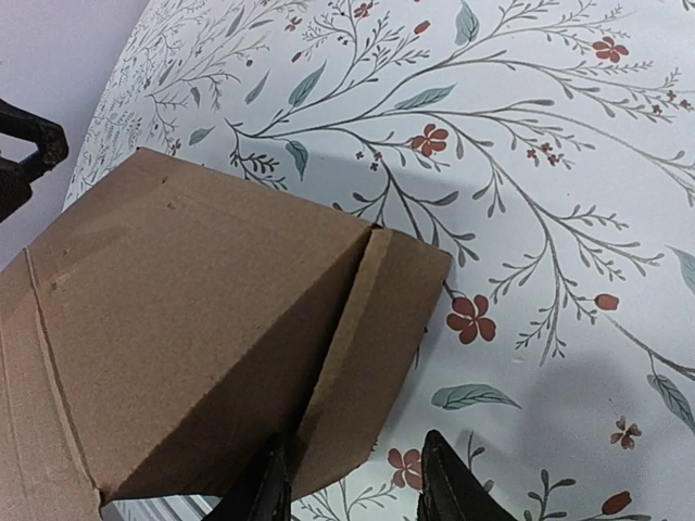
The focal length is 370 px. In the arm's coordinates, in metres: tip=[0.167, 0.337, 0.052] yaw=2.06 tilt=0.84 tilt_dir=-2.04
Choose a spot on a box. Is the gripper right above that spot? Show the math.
Box: pixel (185, 304)
Where the gripper would land: (416, 418)
Error right in the picture ≈ -0.028 m
Error up in the picture ≈ 0.040 m
Picture right, in the arm's axes = (cos(yaw), sin(yaw)) = (cos(2.06), sin(2.06)) = (-0.470, 0.883)
Picture up, in the arm's axes = (-sin(yaw), cos(yaw)) = (-0.883, -0.470)
Move = error right × picture right + error up × picture up = -0.028 × (-0.470, 0.883) + 0.040 × (-0.883, -0.470) = (-0.022, -0.044) m
Goal = tip + move = (0.167, 0.337) + (-0.022, -0.044) = (0.145, 0.293) m
Length of the move = √((-0.022)² + (-0.044)²) = 0.049 m
Lined up (within 0.02 m)? 0.049 ≥ 0.02, so no
